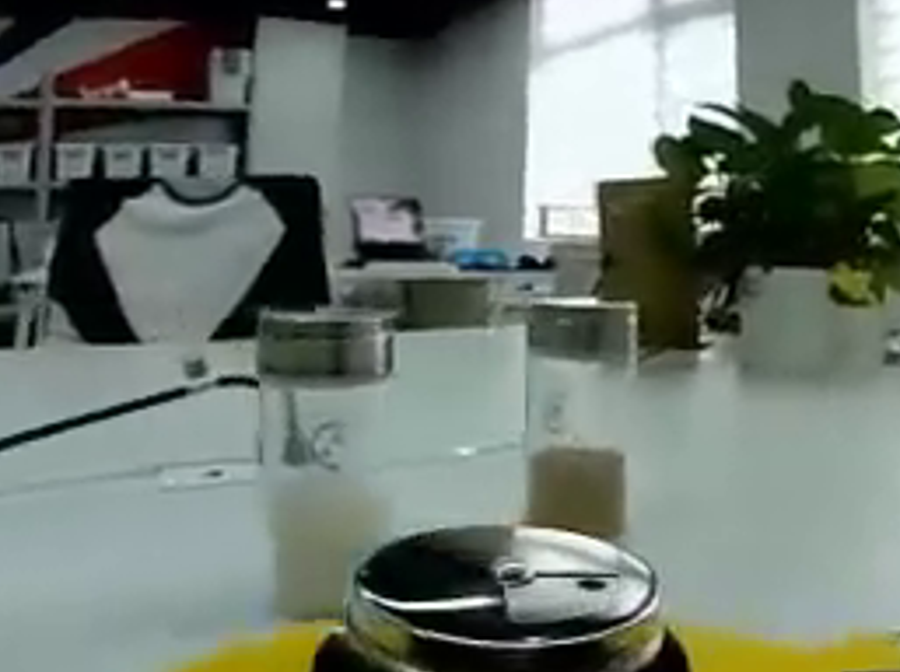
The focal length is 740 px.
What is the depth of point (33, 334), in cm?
255.1
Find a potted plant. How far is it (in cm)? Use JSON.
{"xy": [814, 197], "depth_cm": 81.9}
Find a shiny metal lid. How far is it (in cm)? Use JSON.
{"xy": [337, 344], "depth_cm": 26.2}
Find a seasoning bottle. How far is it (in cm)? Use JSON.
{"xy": [579, 337], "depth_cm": 33.5}
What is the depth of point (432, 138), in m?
5.46
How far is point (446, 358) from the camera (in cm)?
91.1
